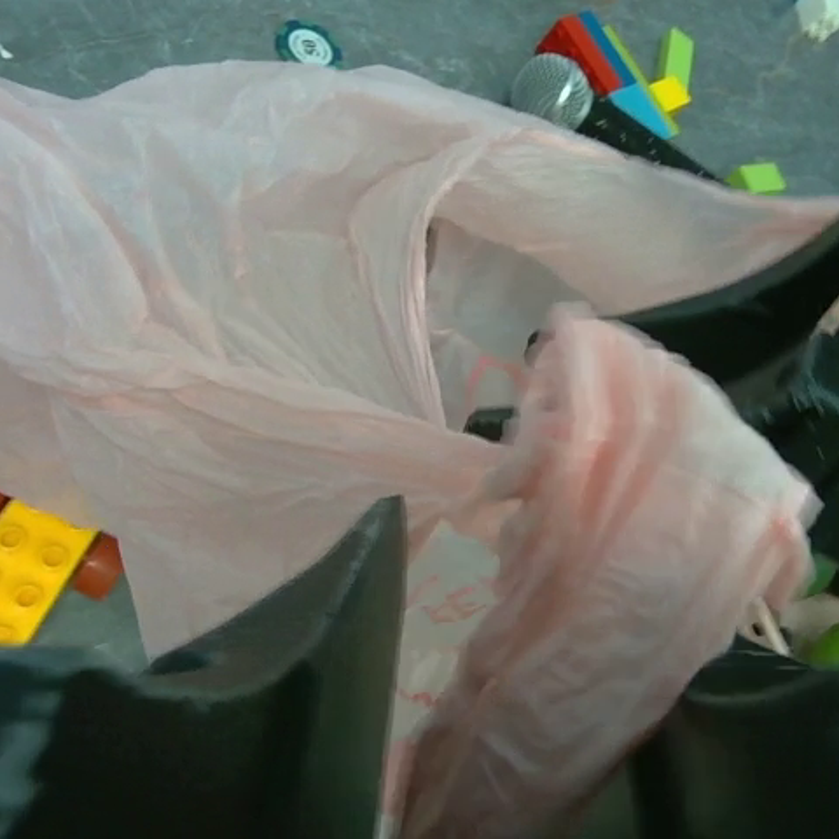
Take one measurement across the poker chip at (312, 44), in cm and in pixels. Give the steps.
Real size: about 3.8 cm
Edge pixels: (276, 38), (340, 49)
Apparent size = sqrt((340 - 276)^2 + (49 - 38)^2) = 65 px
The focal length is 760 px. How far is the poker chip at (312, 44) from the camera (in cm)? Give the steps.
Depth = focal length * real size / apparent size = 760 * 3.8 / 65 = 44.4 cm
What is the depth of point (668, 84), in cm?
59.1
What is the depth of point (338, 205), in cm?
22.9
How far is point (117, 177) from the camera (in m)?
0.20
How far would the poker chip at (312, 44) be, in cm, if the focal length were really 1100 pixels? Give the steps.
Depth = focal length * real size / apparent size = 1100 * 3.8 / 65 = 64.3 cm
